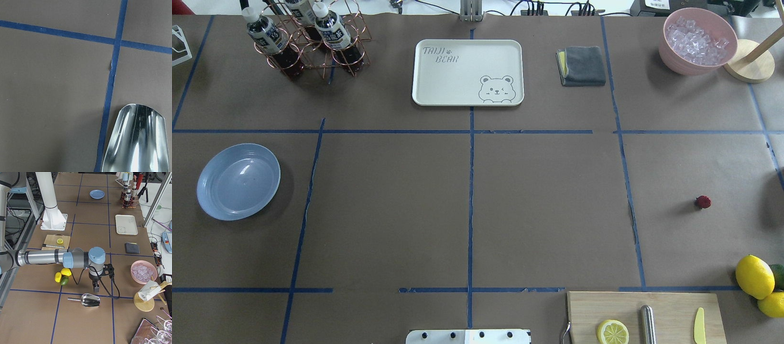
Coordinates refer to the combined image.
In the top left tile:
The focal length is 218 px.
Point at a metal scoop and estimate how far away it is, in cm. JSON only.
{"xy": [136, 153], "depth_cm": 32.7}
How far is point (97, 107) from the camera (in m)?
0.350
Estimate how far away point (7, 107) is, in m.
0.345
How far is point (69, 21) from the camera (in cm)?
34.8
